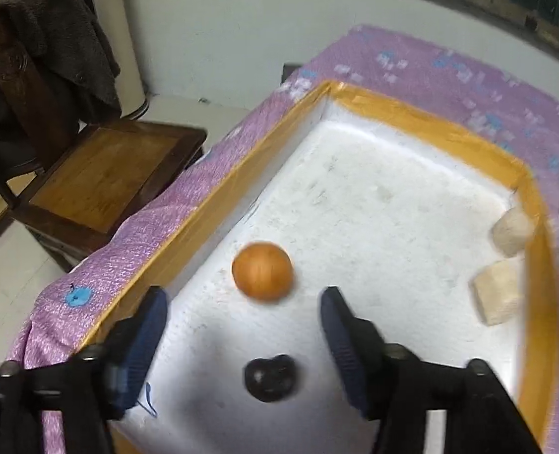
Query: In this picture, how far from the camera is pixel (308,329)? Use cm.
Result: The camera is 15.8 cm from pixel (308,329).
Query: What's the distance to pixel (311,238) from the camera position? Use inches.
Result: Roughly 7.7 in.
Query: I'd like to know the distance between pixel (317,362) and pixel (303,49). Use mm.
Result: ~1422 mm
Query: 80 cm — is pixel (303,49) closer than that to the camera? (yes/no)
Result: No.
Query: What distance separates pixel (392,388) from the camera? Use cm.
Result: Close to 6.8 cm.
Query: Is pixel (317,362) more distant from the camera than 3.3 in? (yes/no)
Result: Yes.
